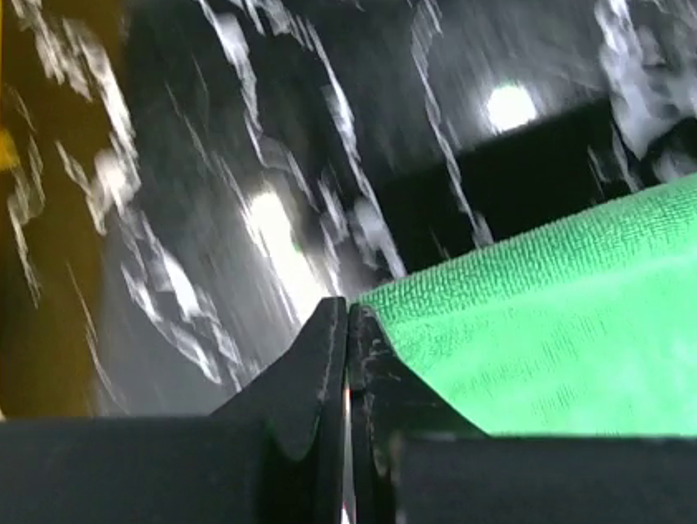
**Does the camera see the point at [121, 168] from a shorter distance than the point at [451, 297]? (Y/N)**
N

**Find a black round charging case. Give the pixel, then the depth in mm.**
This image doesn't seem to have a black round charging case in it.

